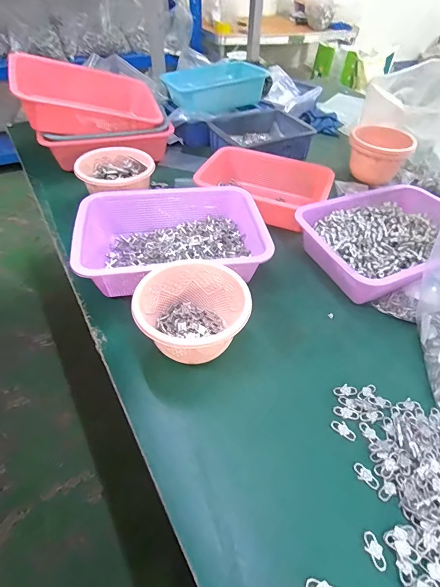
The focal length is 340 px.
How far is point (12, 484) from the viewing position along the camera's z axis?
3.303 feet

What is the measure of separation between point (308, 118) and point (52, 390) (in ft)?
4.097

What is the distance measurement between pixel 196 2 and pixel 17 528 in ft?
8.937

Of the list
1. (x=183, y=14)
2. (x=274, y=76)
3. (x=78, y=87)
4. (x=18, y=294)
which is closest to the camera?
(x=78, y=87)

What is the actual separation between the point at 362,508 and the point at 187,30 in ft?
8.538

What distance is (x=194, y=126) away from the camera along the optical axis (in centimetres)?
93.7

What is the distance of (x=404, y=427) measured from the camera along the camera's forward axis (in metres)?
0.404

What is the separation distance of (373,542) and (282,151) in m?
0.833

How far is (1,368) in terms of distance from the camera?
4.225 ft

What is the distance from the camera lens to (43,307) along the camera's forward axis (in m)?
1.496

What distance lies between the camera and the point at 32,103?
2.311ft

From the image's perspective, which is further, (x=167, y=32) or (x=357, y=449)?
(x=167, y=32)

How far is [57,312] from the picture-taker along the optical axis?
1464 mm

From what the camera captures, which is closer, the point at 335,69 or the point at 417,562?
the point at 417,562

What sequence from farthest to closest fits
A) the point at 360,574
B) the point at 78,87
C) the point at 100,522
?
1. the point at 100,522
2. the point at 78,87
3. the point at 360,574

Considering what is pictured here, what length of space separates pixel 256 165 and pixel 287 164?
71 millimetres

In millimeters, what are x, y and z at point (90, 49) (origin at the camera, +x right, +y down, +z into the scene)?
(-759, -1432, 2096)

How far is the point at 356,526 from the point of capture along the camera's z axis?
1.116ft

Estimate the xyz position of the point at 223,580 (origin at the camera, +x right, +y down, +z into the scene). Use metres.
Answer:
(0.004, 0.270, 0.313)

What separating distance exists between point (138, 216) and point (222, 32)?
2.122 m

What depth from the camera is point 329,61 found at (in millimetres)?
2250

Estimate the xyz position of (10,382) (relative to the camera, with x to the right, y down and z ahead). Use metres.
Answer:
(-0.744, 0.320, 1.244)

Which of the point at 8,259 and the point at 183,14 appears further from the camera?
the point at 183,14
